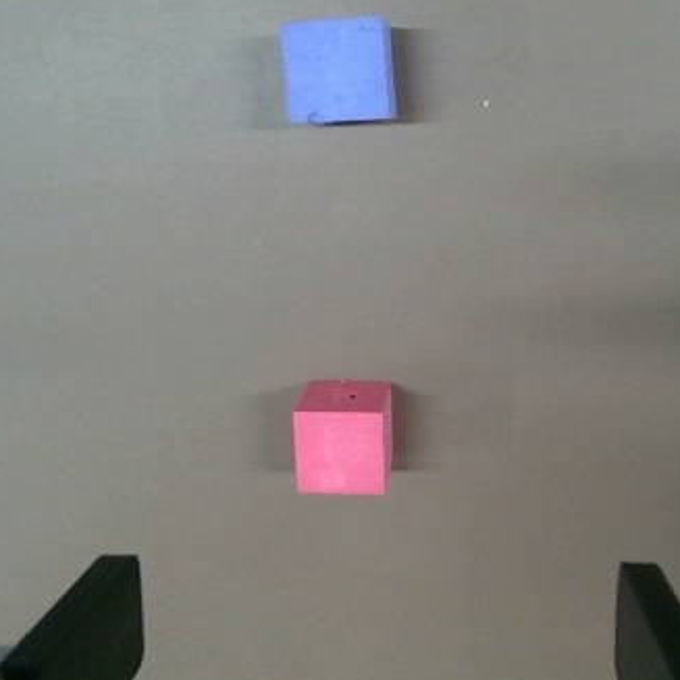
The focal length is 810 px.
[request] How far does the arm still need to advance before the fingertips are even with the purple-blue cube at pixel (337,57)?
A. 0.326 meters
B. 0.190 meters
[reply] A.
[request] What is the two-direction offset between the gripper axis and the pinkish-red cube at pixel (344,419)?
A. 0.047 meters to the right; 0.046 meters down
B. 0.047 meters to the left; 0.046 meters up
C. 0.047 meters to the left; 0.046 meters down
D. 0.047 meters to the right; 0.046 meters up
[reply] C.
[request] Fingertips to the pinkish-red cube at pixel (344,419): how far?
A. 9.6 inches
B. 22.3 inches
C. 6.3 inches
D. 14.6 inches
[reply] D.
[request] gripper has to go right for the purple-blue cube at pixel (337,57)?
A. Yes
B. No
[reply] B.
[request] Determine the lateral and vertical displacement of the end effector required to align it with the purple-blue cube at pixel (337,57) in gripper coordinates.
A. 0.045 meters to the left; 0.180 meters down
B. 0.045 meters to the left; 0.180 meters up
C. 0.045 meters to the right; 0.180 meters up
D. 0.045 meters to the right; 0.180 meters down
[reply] B.
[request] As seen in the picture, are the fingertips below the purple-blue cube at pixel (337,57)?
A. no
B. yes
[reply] B.
